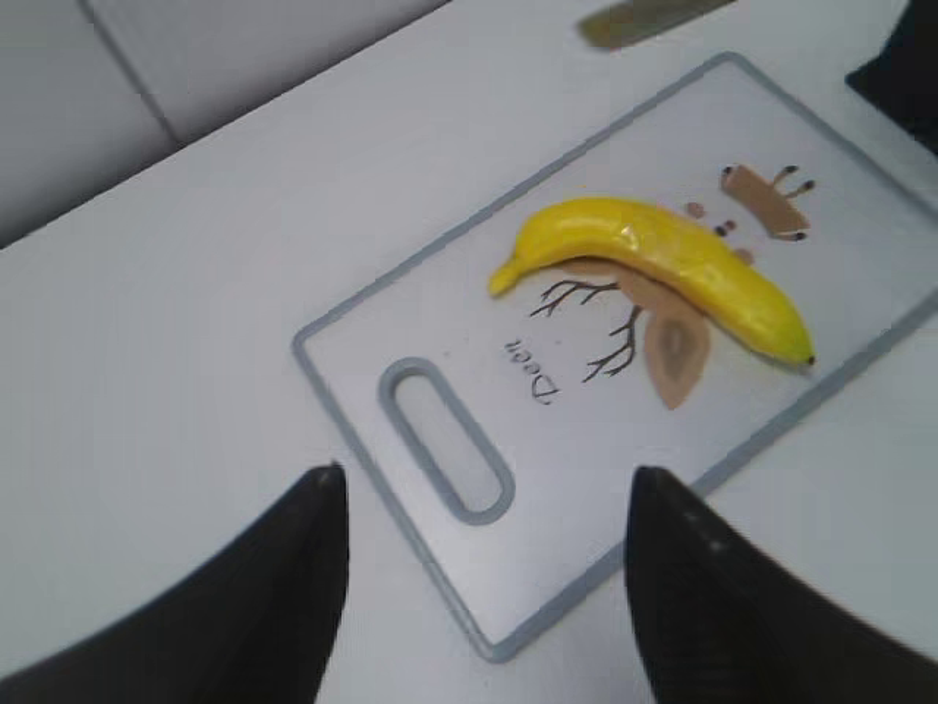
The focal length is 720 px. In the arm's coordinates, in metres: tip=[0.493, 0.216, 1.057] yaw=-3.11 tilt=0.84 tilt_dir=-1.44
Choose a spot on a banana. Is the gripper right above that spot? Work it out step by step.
Banana: pixel (639, 235)
Spot straight below the gripper: (539, 649)
Gap right in the picture ~ 0.068 m
Gap up in the picture ~ 0.219 m
Picture right, in the arm's axes = (cos(yaw), sin(yaw)) = (cos(-3.11), sin(-3.11)) = (-1.000, -0.032)
Picture up, in the arm's axes = (-sin(yaw), cos(yaw)) = (0.032, -1.000)
Move = gap right * picture right + gap up * picture up = 0.068 * (-1.000, -0.032) + 0.219 * (0.032, -1.000) = (-0.061, -0.221) m
New position = tip + move = (0.493, 0.216) + (-0.061, -0.221) = (0.432, -0.005) m
Length of the move = sqrt((-0.061)**2 + (-0.221)**2) = 0.229 m
Lined up (within 0.02 m)? 0.229 >= 0.02, so no
